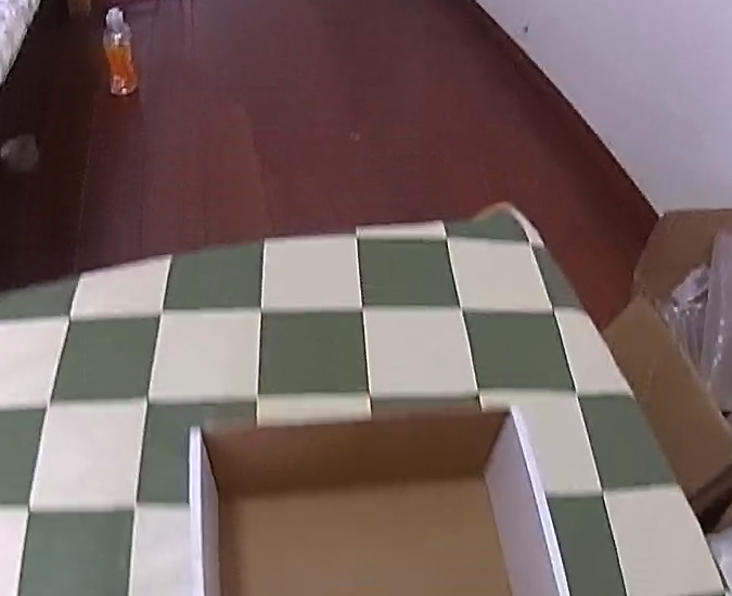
[request] Estimate the distance between the camera and pixel (313, 173). (in cm) No need to be exact.
[reply] Pixel (313, 173) sits 132 centimetres from the camera.
[request] Which object lies further away from the lens, pixel (164, 287) or pixel (31, 416)?
[reply] Looking at pixel (164, 287) and pixel (31, 416), the one further back is pixel (164, 287).
[request] Which is the more faraway one, the open cardboard box at (380, 519) or pixel (645, 152)?
[reply] Comparing how far the open cardboard box at (380, 519) and pixel (645, 152) are from the camera, the farther is pixel (645, 152).
[request] Please tell me the depth of pixel (555, 417) as seen from the camera. (in cm) No need to be exact.
[reply] Seen from the camera, pixel (555, 417) lies at a depth of 43 centimetres.
